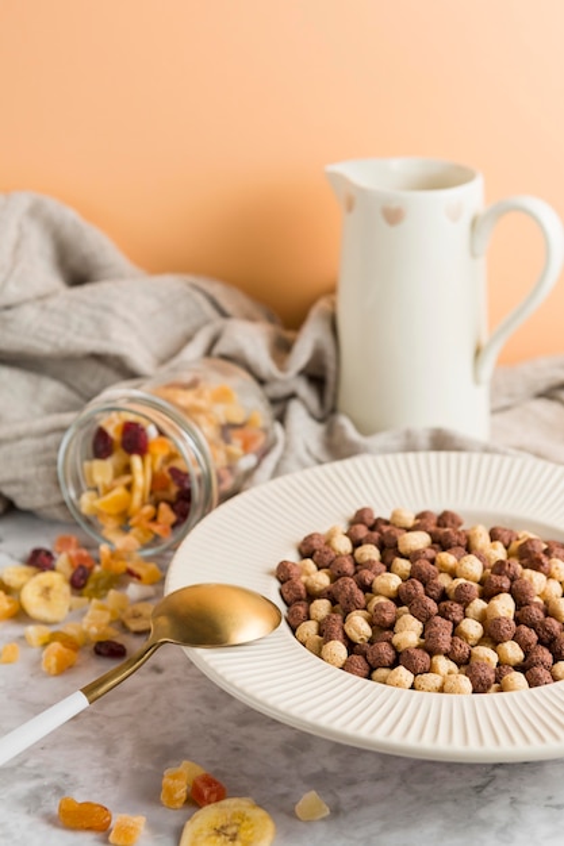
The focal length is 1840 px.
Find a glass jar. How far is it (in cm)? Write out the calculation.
Position in the image: (162, 453)
Edge pixels: (73, 515), (260, 388)
Size in pixels = √((260 − 73)² + (515 − 388)²) = 226 px
Real size ≈ 11.5 cm
Distance = focal length × real size ÷ size in pixels = 1840 × 11.5 ÷ 226 = 93.6 cm
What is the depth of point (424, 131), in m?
1.045
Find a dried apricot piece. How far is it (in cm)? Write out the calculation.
Position in the image: (84, 815)
Edge pixels: (58, 808), (111, 820)
Size in pixels = √((111 − 58)² + (820 − 808)²) = 54 px
Real size ≈ 2.2 cm
Distance = focal length × real size ÷ size in pixels = 1840 × 2.2 ÷ 54 = 75.0 cm
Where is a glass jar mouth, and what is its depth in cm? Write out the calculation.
Position in the image: (156, 423)
Edge pixels: (65, 433), (217, 495)
Size in pixels = √((217 − 65)² + (495 − 433)²) = 164 px
Real size ≈ 8.2 cm
Distance = focal length × real size ÷ size in pixels = 1840 × 8.2 ÷ 164 = 92.0 cm
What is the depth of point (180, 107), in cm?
105.2
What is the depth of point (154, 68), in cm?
104.3
